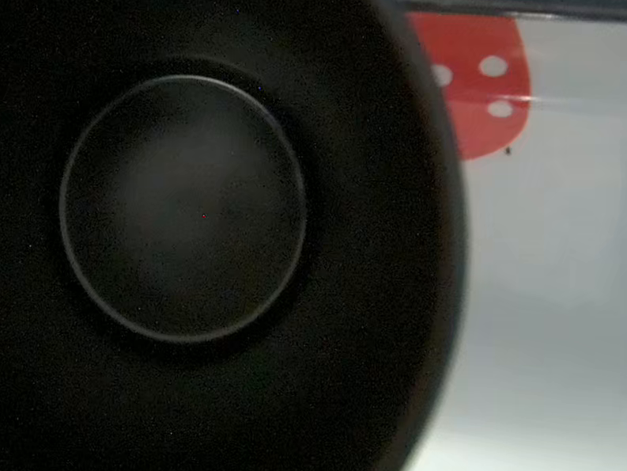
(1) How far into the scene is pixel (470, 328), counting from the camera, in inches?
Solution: I'd estimate 6.3 in.
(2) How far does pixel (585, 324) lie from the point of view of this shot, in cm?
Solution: Its depth is about 16.4 cm.
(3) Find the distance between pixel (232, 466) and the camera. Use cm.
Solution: Its depth is about 8.9 cm.
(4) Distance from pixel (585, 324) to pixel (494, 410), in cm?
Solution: It's about 3.0 cm.
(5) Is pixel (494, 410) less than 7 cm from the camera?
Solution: No
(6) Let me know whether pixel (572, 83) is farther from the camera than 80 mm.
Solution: Yes
